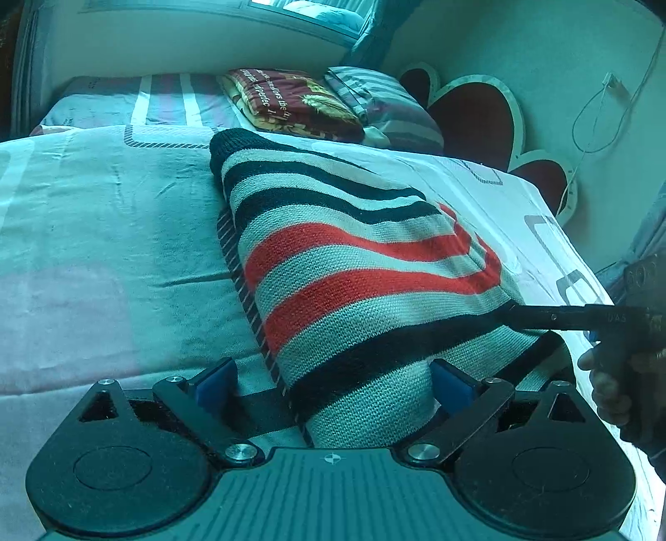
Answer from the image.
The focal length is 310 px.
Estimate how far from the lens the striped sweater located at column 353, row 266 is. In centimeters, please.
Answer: Maybe 15.1 cm.
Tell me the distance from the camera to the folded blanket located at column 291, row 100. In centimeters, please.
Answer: Depth: 100.2 cm.
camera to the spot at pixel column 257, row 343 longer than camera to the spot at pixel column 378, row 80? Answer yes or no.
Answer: No
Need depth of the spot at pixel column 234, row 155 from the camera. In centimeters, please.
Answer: Its depth is about 18.6 cm.
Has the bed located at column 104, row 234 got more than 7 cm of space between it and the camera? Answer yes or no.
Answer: Yes
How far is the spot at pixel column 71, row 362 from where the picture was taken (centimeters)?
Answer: I'd say 10.8 cm.
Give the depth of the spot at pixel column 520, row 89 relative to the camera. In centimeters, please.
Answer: Approximately 114.0 cm.
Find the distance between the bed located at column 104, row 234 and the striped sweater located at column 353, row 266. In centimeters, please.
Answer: About 15.9 cm apart.
